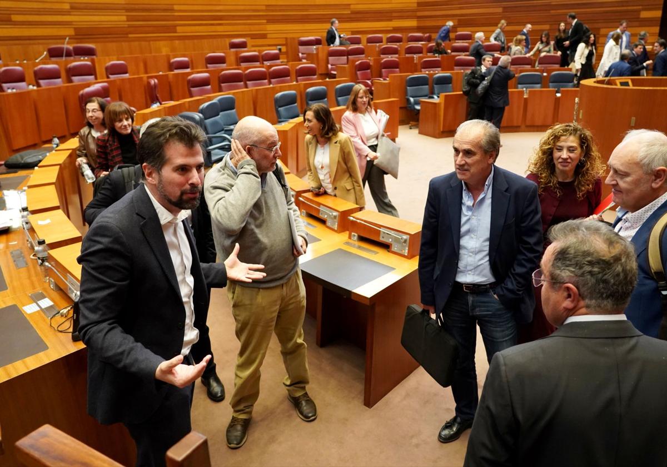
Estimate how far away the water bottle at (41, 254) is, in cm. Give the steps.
Edge pixels: (40, 238), (40, 267)
True size ~ 13.9 cm
Apparent size = 267 - 238 = 29 px
Focal length ~ 500 px
Distance from the camera = focal length * true size / apparent size = 500 * 13.9 / 29 = 239.7 cm
